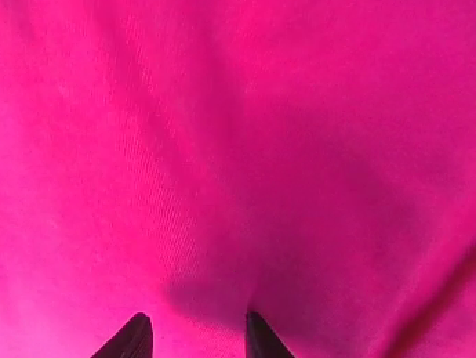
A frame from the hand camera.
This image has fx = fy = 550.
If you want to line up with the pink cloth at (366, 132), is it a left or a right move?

Right.

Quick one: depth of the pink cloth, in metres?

Approximately 0.10 meters.

